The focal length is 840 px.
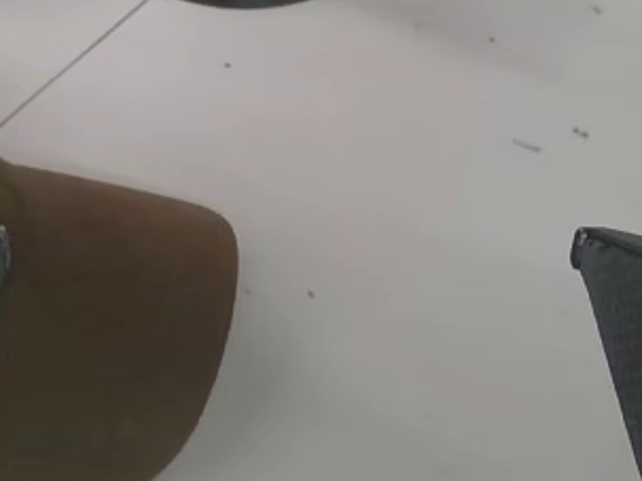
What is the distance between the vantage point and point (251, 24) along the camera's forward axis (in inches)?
15.19

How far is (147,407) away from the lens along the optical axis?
26.4 centimetres

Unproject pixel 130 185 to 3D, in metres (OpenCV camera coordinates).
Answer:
(-0.077, -0.022, 0.334)

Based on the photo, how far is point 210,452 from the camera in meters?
0.27

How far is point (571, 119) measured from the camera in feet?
1.15

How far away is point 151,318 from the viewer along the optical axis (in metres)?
0.27

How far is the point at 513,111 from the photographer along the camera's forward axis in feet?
1.16

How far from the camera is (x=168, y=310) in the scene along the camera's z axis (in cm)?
27.7

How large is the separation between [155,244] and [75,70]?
0.407ft

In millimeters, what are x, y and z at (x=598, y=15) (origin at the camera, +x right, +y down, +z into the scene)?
(122, -100, 384)

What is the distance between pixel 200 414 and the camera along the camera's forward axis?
0.893 ft

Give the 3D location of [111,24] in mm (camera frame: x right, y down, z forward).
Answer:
(-99, -103, 386)

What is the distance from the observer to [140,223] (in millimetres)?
292
